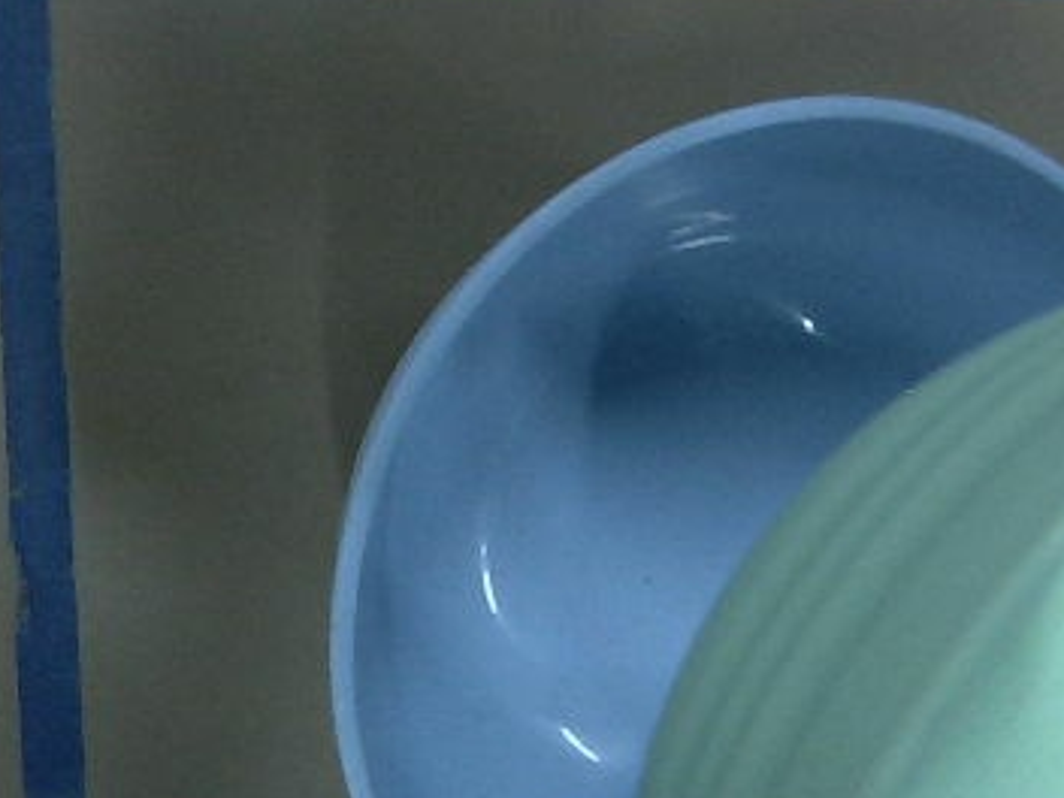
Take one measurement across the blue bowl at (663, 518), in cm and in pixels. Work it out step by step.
Real size ≈ 12.8 cm
Edges: (351, 796), (951, 112)
Apparent size = √((951 − 351)² + (796 − 112)²) = 910 px
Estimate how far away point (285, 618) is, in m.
0.255
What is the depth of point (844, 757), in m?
0.106
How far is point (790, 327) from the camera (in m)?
0.260
